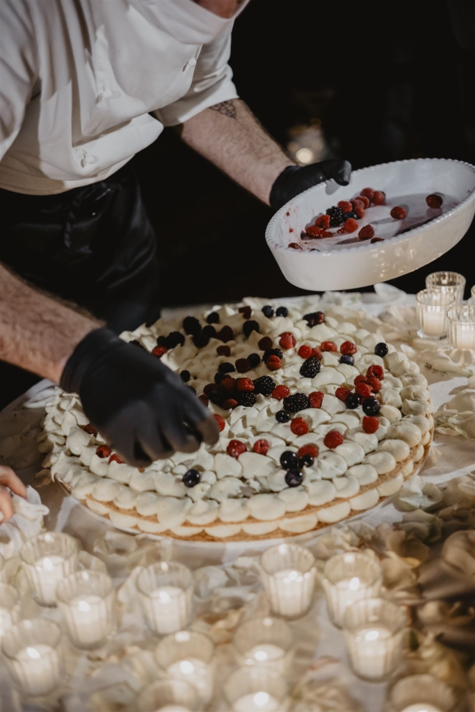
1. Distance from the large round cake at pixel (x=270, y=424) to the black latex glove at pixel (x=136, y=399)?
268 millimetres
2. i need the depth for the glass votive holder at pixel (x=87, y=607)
1010 millimetres
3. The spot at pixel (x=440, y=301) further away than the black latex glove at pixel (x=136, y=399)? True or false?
true
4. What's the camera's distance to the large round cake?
1231 millimetres
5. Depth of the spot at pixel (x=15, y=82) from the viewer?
1099 millimetres
